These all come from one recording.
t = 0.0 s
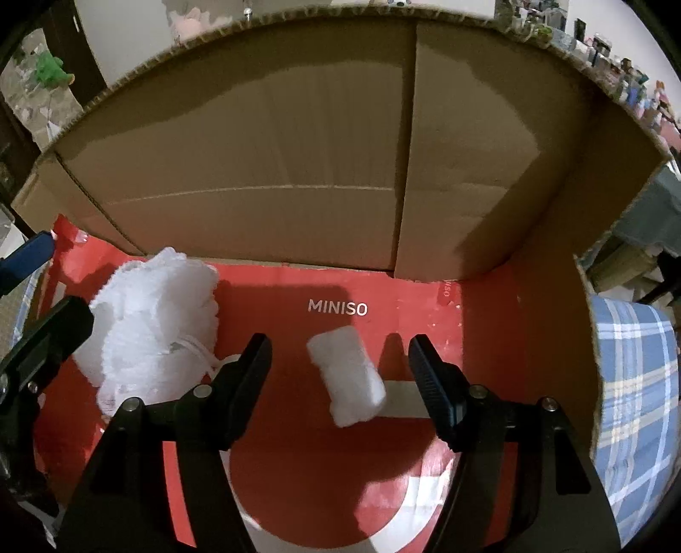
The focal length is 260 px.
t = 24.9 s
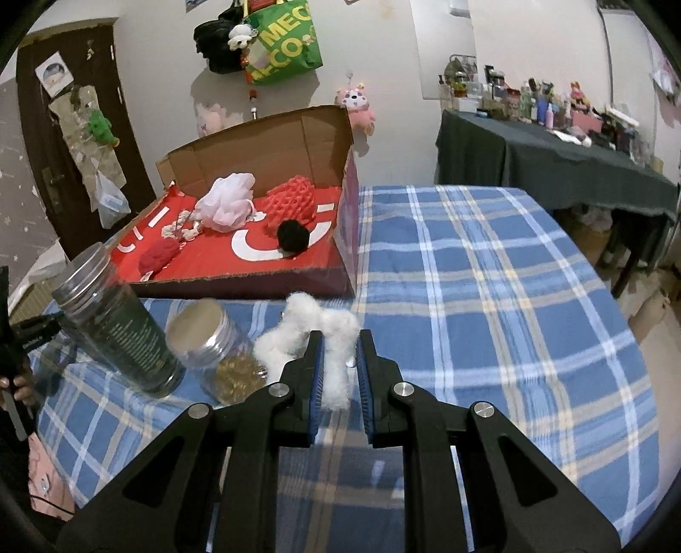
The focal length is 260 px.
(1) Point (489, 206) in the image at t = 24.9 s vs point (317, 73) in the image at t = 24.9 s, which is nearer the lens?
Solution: Point (489, 206) in the image at t = 24.9 s.
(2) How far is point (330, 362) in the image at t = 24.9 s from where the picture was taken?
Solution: 12.3 cm.
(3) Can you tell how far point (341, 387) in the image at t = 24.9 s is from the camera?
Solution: 12.0 cm.
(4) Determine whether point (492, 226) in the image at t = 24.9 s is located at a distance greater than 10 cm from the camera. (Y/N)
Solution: Y.
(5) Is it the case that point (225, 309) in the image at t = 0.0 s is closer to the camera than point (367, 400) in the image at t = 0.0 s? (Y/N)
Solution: N.
